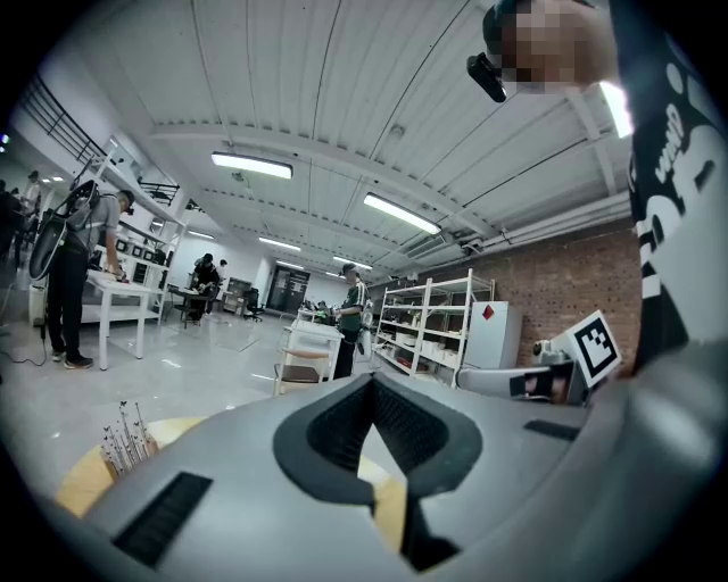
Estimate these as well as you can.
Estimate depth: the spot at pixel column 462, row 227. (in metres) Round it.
2.8
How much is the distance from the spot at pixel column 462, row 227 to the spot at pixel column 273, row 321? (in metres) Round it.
5.3
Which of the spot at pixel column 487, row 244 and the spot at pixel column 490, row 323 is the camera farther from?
spot at pixel column 487, row 244
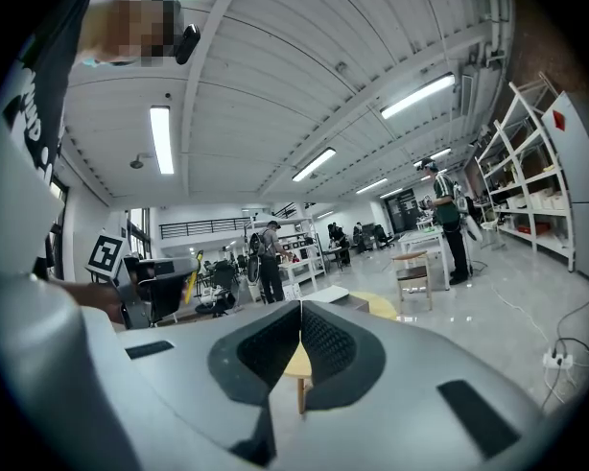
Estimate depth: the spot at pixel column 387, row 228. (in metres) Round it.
4.8
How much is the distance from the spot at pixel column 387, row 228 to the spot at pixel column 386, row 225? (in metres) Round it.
0.1
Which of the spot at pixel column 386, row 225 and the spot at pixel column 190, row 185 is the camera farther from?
spot at pixel column 386, row 225
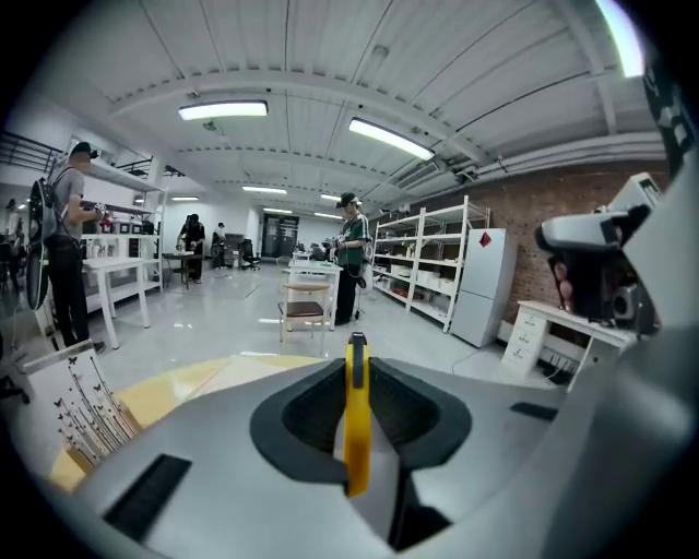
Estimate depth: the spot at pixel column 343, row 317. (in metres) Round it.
2.2
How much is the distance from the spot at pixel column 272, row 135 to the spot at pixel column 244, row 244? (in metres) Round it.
3.7
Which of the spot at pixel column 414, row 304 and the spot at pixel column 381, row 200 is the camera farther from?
spot at pixel column 381, row 200
